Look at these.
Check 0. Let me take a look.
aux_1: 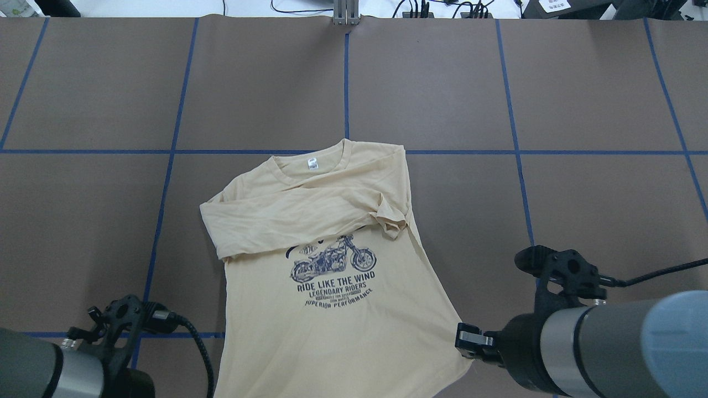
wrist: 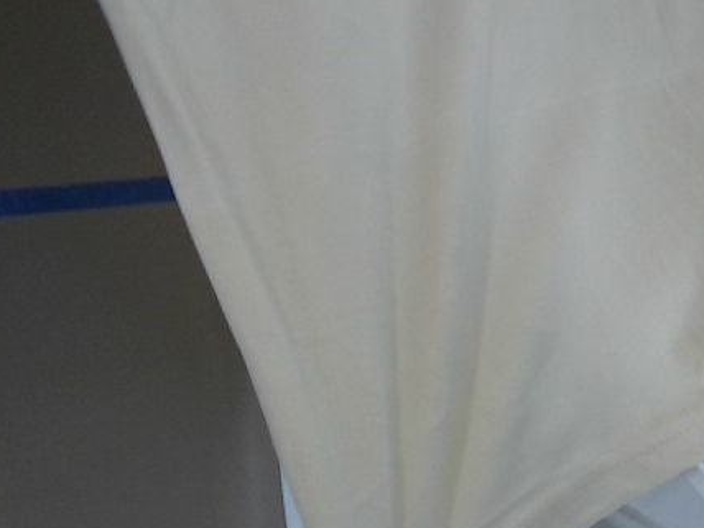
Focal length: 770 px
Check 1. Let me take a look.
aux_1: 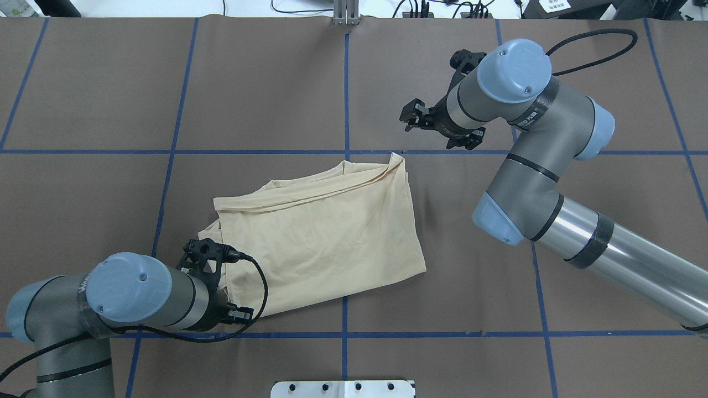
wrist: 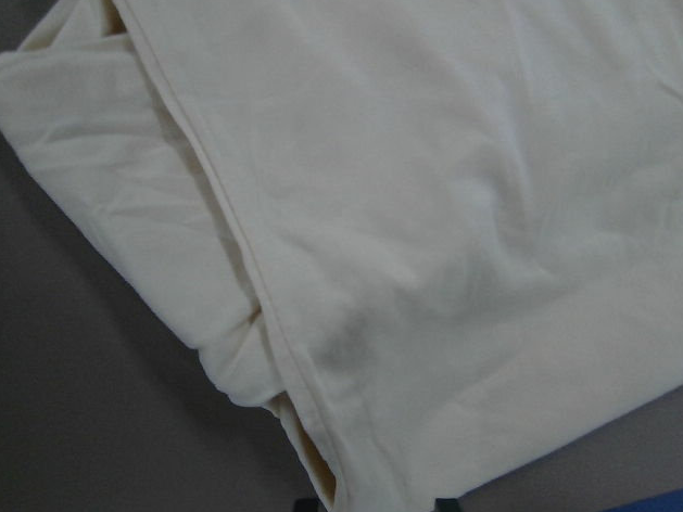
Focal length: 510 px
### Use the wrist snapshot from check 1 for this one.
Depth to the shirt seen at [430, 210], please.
195 mm

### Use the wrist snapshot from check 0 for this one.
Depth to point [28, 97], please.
279 mm

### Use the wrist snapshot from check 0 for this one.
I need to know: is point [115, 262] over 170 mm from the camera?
Yes

